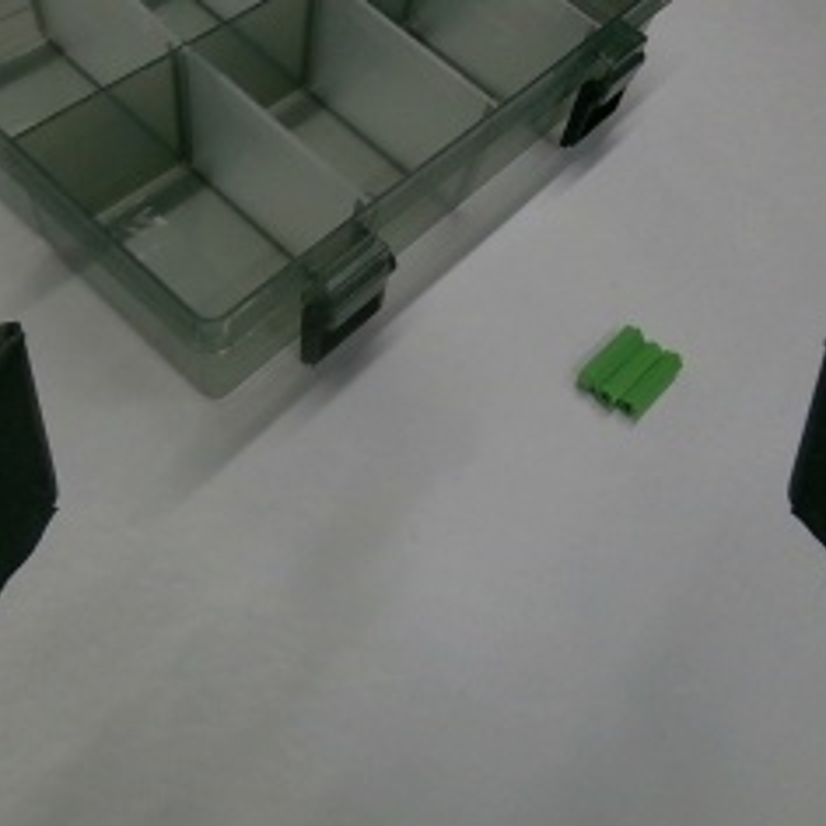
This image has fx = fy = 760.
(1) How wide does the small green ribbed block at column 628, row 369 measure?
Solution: 2.1 cm
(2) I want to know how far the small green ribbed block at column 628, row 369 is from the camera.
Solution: 21.0 cm
